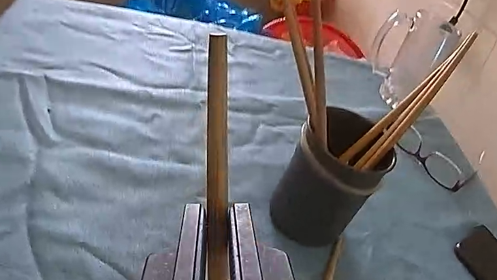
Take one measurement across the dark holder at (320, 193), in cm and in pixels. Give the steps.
Physical size ≈ 12.5 cm
Edges: (283, 233), (368, 119)
Apparent size = √((368 − 283)² + (233 − 119)²) = 142 px
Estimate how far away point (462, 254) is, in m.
0.362
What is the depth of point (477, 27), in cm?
67.8
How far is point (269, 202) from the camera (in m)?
0.370
